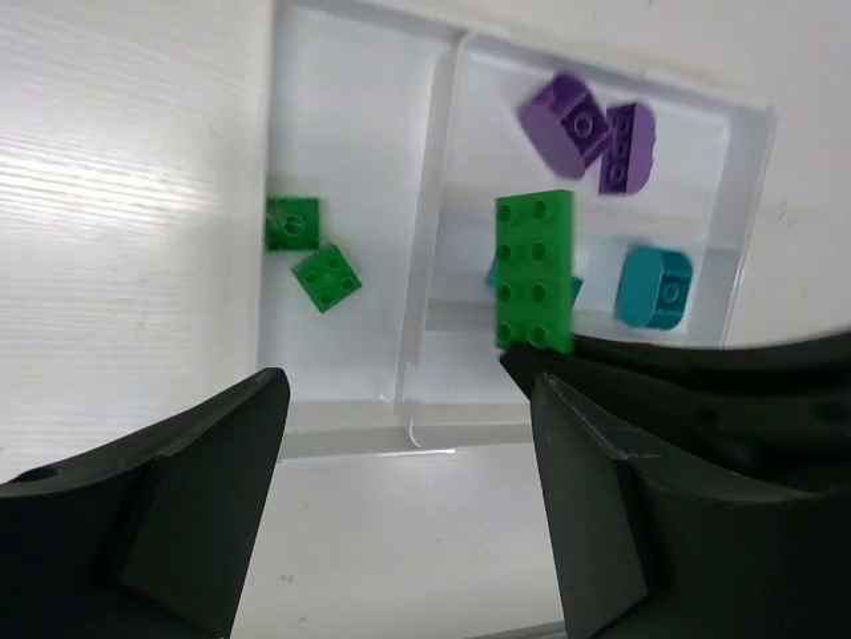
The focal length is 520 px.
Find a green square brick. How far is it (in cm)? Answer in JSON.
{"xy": [290, 216], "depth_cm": 30.5}
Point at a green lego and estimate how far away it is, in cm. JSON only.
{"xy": [536, 220], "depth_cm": 20.2}
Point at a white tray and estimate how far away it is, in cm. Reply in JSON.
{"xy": [394, 125], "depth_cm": 33.2}
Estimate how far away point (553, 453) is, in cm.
12.4
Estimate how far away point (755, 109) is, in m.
0.388
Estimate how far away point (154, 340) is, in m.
0.314
